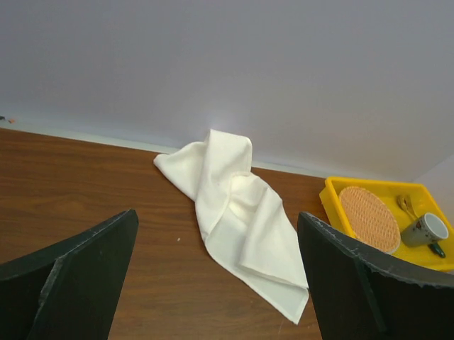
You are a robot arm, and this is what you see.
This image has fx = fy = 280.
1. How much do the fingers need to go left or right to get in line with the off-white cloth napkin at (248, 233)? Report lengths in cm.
The sideways correction needed to align the end effector with the off-white cloth napkin at (248, 233) is 4.3 cm to the right.
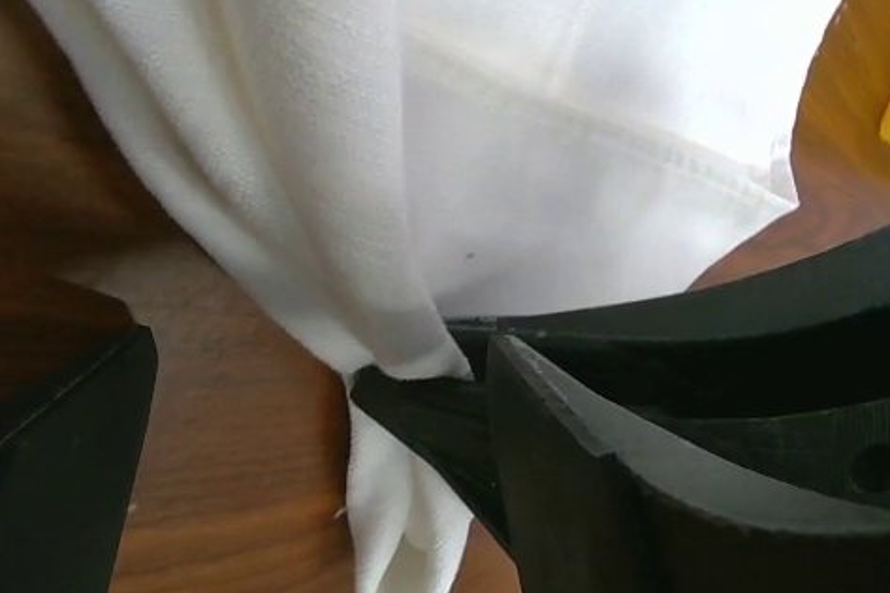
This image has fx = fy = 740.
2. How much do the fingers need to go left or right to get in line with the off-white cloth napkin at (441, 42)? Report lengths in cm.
The sideways correction needed to align the end effector with the off-white cloth napkin at (441, 42) is 2.8 cm to the right.
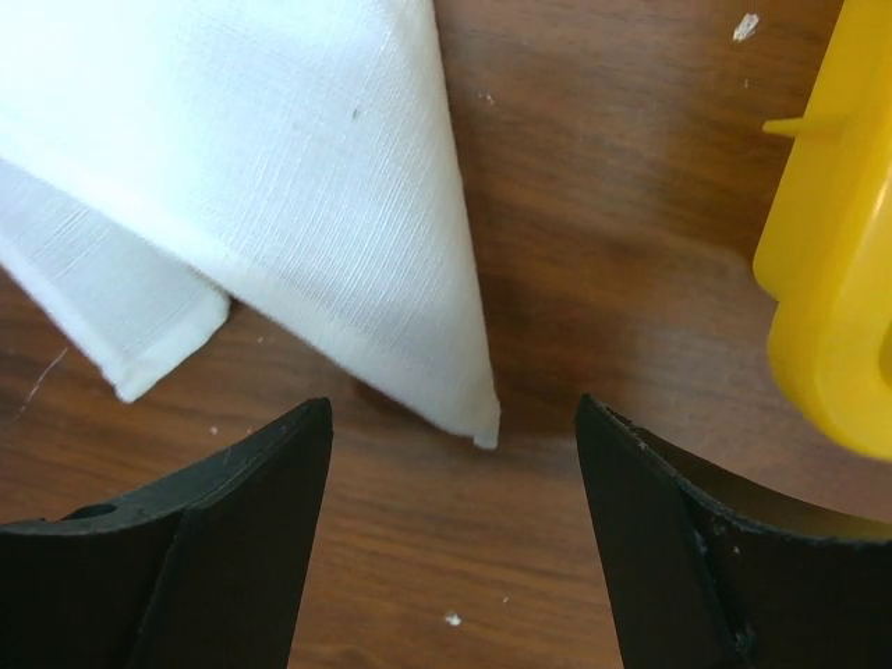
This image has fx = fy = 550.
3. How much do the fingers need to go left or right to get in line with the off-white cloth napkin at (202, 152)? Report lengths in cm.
The sideways correction needed to align the end effector with the off-white cloth napkin at (202, 152) is 5.7 cm to the left.
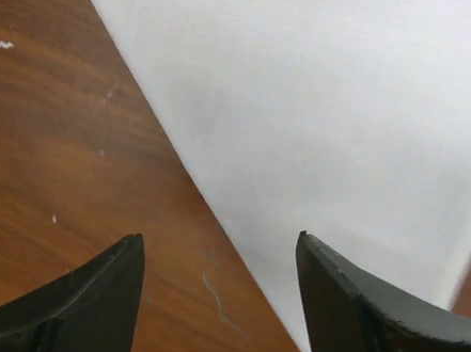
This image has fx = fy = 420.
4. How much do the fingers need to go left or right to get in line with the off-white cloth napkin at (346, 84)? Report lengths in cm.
The sideways correction needed to align the end effector with the off-white cloth napkin at (346, 84) is 5.4 cm to the right.
